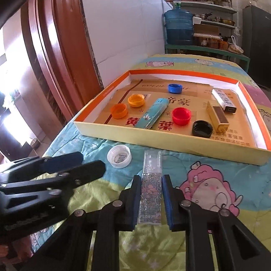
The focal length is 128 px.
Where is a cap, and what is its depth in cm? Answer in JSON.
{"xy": [119, 156], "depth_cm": 16.5}
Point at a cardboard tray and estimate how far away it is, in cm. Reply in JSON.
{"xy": [174, 143], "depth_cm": 15.0}
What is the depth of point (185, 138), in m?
0.136
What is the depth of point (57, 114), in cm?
38.3
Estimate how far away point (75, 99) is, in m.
0.285
